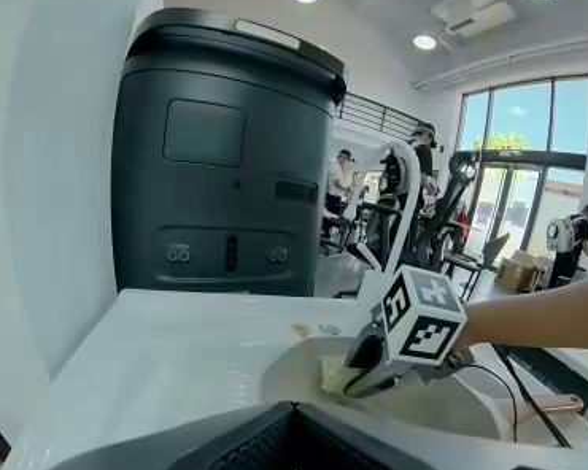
Need depth of the dark appliance at pixel [223, 164] from the camera.

~47.7 cm

quick check: the point at [229, 148] or the point at [73, 299] closer to cam?

the point at [73, 299]

Now find how far the point at [73, 299] is from the point at [85, 226].

~10.3 cm

Distance of the point at [412, 238] relative to the dark appliance at pixel [223, 164]?

~116.7 cm

